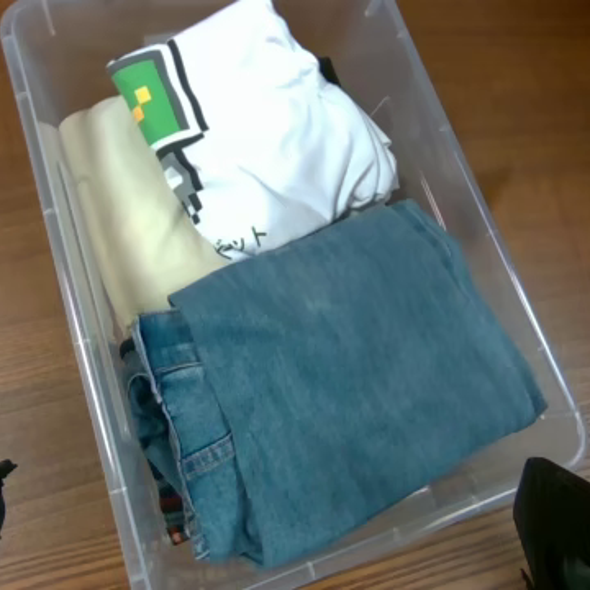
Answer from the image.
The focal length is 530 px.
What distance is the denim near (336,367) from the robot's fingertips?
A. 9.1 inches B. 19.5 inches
A
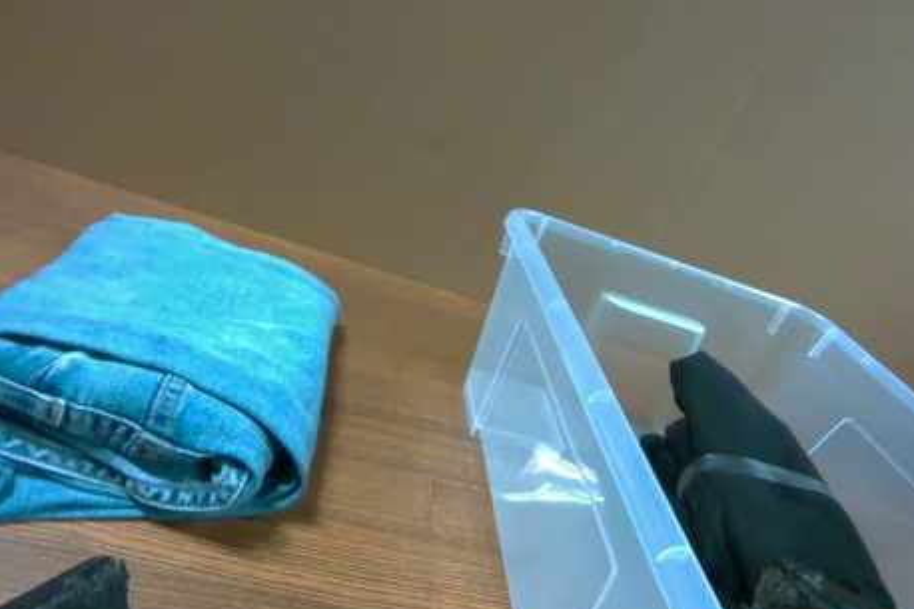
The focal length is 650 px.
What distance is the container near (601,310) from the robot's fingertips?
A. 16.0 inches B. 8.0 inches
A
